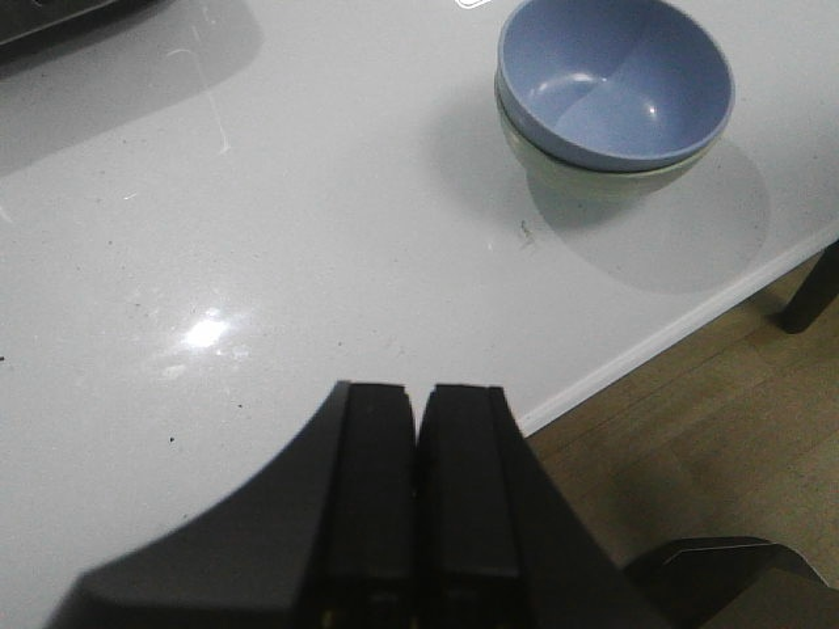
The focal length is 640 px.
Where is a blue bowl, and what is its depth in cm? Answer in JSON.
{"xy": [619, 85], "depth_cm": 41.7}
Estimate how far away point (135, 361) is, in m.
0.363
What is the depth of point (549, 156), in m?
0.348
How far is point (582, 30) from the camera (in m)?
0.407
